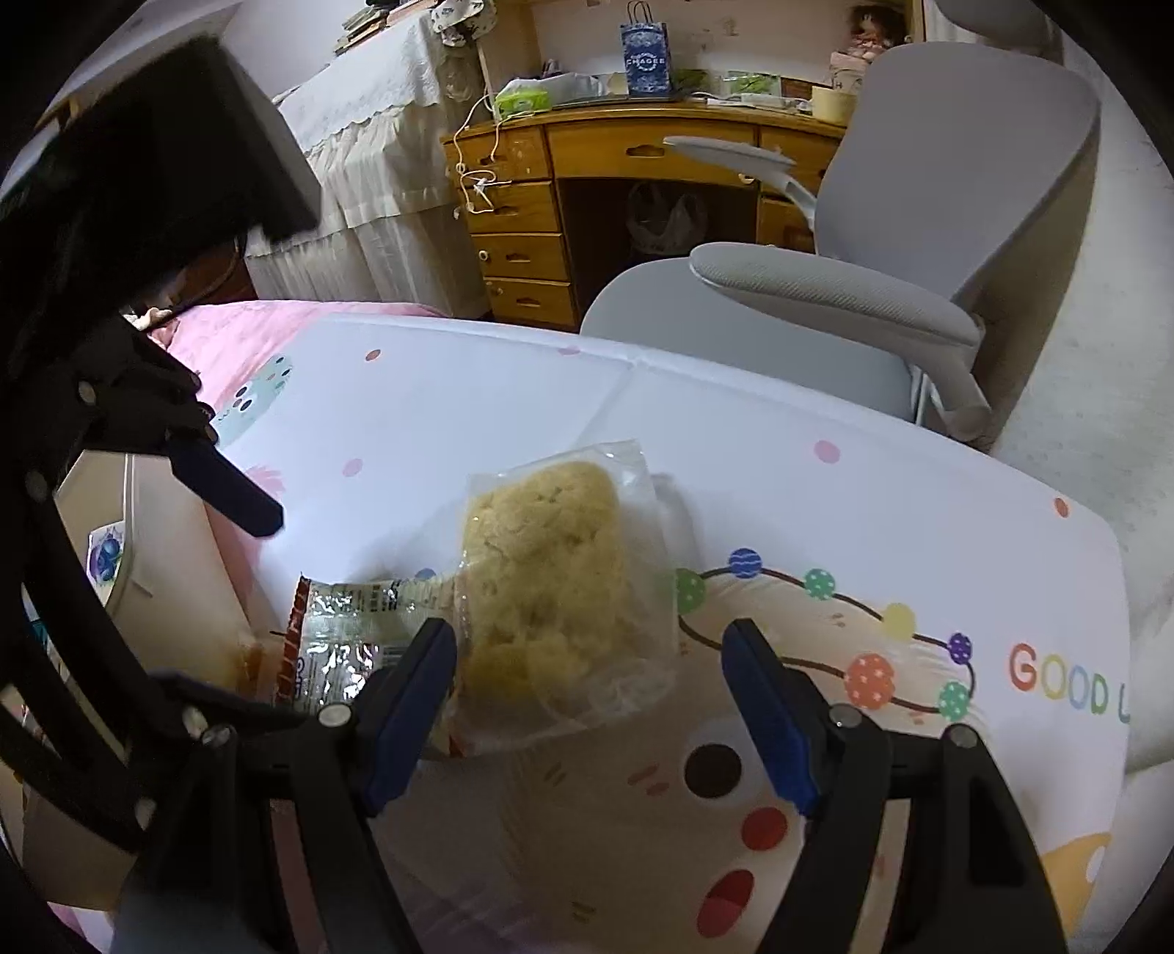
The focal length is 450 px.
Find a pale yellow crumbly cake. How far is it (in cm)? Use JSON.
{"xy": [558, 588], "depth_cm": 13.0}
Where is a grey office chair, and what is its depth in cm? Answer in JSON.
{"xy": [865, 294], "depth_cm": 22.8}
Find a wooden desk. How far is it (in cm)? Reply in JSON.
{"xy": [618, 188], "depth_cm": 110.5}
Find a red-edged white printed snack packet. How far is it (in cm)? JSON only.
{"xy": [345, 631], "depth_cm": 14.5}
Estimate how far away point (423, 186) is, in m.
1.005
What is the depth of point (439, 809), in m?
0.117
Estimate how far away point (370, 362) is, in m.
0.277
